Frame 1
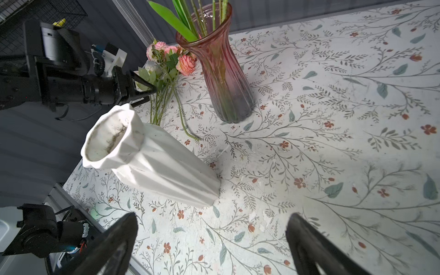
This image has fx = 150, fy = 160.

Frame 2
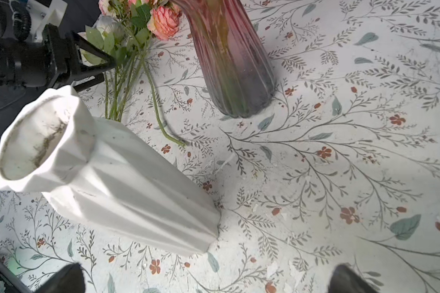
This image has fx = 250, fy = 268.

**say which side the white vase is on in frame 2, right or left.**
left

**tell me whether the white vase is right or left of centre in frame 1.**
left

